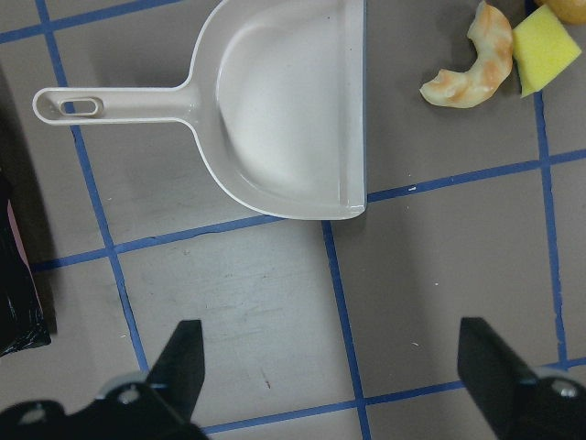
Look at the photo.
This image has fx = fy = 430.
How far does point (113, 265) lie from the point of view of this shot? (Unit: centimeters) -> Approximately 47.7 centimeters.
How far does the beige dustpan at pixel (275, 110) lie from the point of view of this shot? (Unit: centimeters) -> Approximately 44.3 centimeters.
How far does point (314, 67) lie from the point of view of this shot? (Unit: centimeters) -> Approximately 43.5 centimeters.
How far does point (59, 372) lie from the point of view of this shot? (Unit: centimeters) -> Approximately 49.9 centimeters.
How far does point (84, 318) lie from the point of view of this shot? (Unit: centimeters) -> Approximately 48.7 centimeters.
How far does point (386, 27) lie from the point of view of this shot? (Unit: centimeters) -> Approximately 43.2 centimeters.
